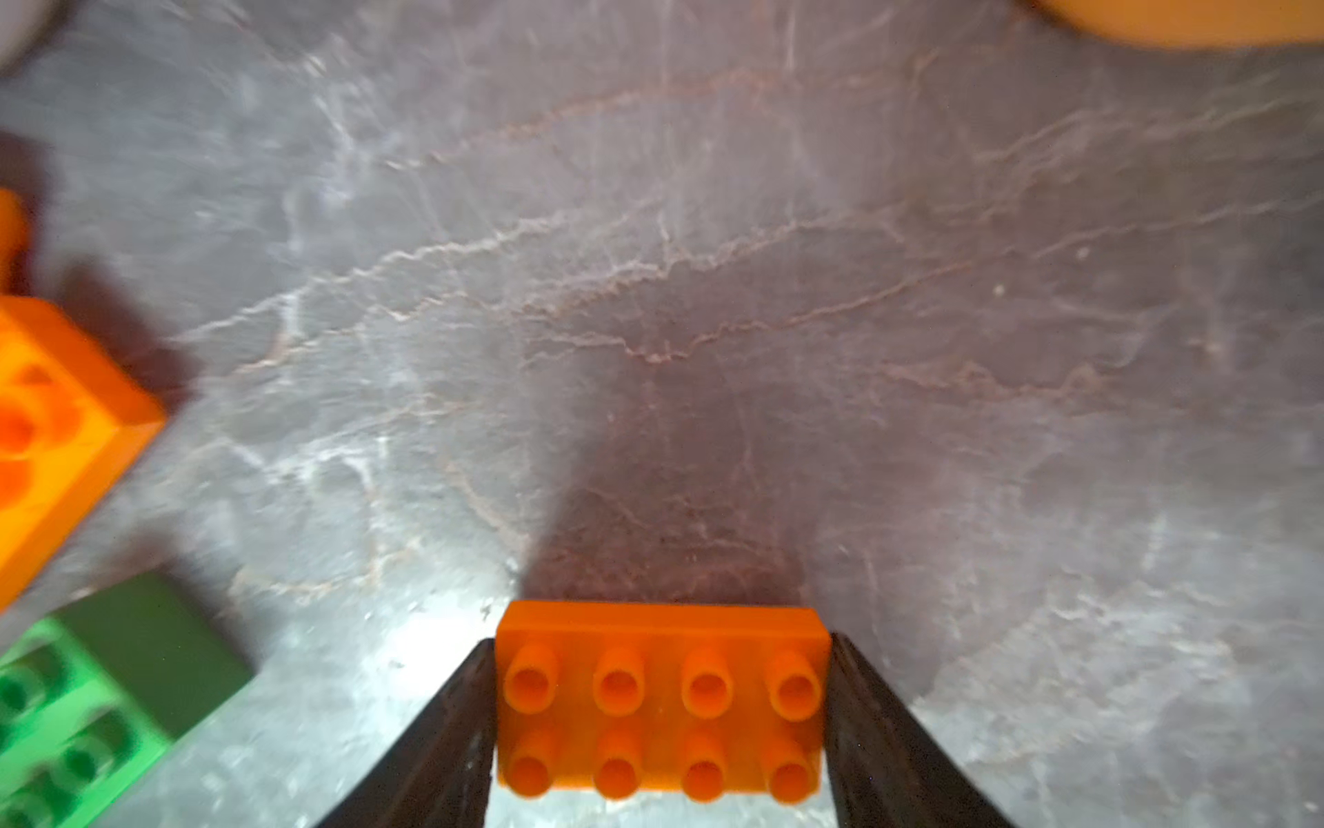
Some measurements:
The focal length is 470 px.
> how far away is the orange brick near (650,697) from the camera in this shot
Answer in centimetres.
around 8.6 cm
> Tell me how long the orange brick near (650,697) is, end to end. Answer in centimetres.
around 5.7 cm
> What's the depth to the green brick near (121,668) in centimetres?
around 8.7 cm
